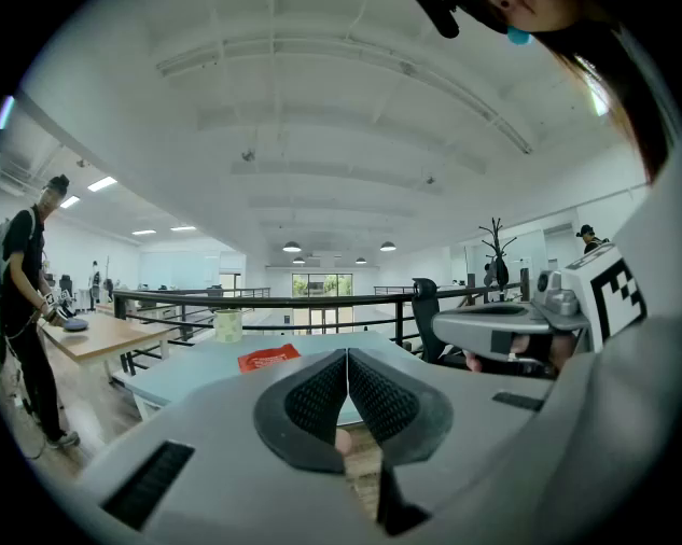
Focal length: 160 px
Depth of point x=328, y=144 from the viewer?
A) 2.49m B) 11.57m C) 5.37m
A
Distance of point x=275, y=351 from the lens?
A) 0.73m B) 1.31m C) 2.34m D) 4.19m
A
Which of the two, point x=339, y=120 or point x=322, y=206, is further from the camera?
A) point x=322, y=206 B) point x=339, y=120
A
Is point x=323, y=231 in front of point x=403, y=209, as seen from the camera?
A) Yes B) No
B
